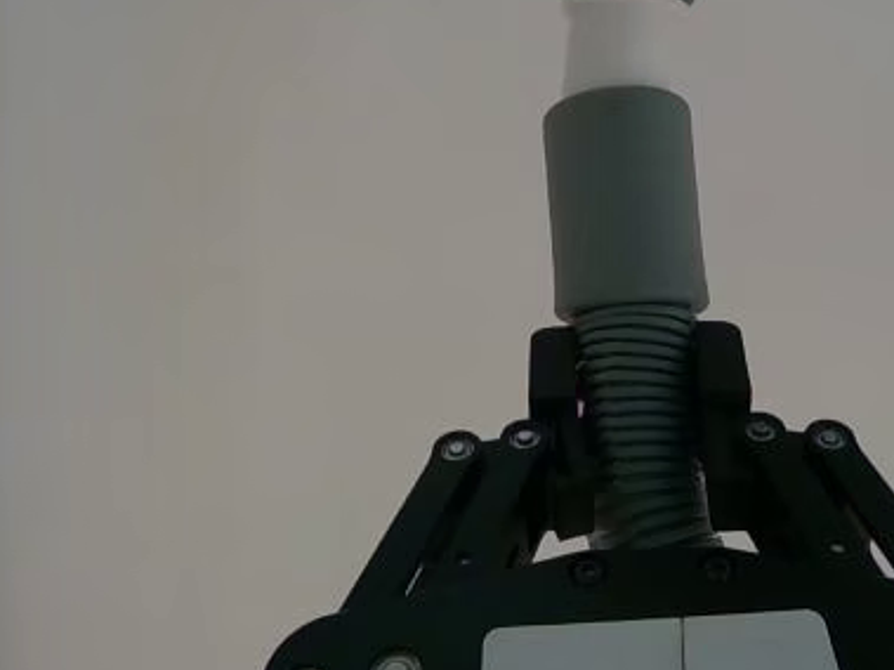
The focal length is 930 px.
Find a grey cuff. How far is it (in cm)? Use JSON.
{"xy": [623, 196], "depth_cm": 16.5}
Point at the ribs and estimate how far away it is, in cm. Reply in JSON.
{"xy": [638, 439], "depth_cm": 15.8}
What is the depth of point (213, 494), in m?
0.475
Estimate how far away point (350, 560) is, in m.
0.489
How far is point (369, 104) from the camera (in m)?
0.481
